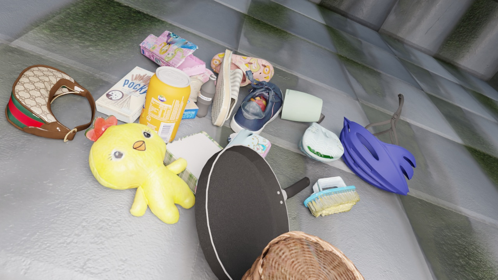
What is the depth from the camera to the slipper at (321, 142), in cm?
90.7
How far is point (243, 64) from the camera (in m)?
1.02
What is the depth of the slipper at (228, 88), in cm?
90.3
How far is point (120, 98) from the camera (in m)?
0.75
